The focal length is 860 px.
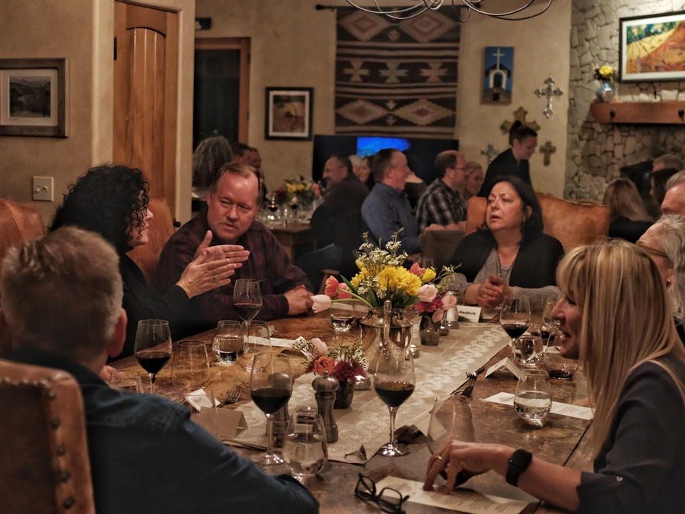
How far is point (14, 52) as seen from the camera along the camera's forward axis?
4454mm

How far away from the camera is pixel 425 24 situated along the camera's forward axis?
957 centimetres

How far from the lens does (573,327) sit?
5.88ft

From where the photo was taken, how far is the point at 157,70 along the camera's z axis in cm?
504

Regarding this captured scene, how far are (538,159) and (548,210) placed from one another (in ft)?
15.7

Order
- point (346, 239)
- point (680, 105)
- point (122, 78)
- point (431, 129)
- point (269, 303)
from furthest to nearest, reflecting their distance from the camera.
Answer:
1. point (431, 129)
2. point (680, 105)
3. point (346, 239)
4. point (122, 78)
5. point (269, 303)

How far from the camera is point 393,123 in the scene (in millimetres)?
9754

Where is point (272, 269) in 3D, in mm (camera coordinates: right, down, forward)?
(-295, 52, 3652)

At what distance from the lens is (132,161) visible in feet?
16.0

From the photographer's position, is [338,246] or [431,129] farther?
[431,129]

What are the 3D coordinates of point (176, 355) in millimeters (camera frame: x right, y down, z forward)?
(-392, 233, 2030)

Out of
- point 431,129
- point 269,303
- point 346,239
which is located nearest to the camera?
point 269,303

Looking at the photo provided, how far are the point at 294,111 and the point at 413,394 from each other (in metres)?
7.98

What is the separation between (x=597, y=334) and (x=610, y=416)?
16cm

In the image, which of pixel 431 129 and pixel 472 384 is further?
pixel 431 129

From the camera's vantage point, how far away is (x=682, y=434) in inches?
61.1

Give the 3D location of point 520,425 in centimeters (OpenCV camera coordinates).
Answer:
(42, 40, 204)

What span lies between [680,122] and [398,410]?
265 inches

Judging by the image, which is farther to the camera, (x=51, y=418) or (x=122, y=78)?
(x=122, y=78)

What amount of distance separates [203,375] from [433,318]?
998 millimetres

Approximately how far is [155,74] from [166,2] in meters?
0.41

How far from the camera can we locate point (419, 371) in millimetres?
2536

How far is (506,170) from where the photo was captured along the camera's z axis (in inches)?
324
